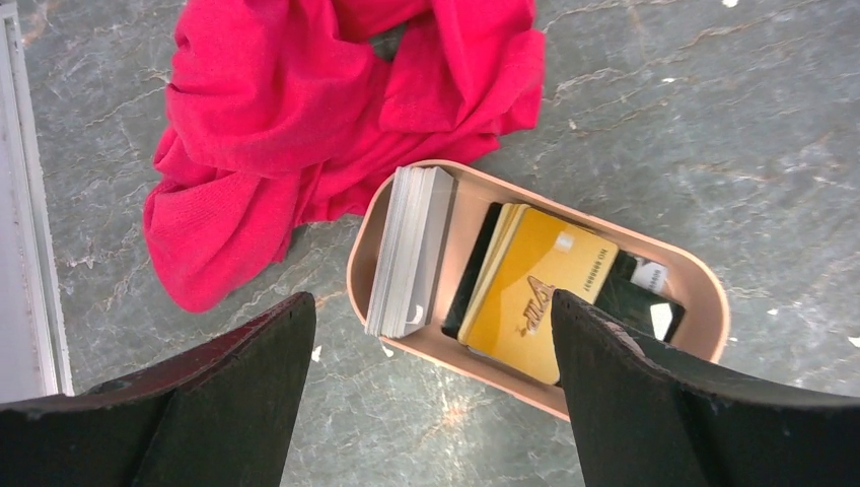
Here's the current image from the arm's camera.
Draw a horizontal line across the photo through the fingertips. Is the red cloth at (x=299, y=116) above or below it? In the photo, the red cloth at (x=299, y=116) is above the fingertips.
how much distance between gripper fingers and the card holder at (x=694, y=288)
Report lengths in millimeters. About 162 millimeters from the card holder at (x=694, y=288).
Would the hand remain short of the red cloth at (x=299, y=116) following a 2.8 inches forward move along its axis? Yep.
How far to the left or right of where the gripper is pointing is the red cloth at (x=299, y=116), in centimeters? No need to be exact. 6 centimeters to the left, more or less.
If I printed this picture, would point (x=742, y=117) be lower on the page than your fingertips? Nope.
